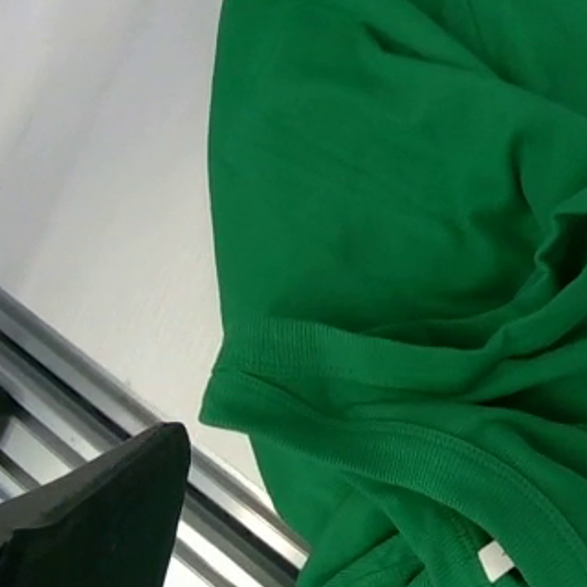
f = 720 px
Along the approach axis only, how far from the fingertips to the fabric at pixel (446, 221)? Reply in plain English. Looks like 15.0 cm.
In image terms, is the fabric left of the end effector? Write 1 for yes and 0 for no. 0
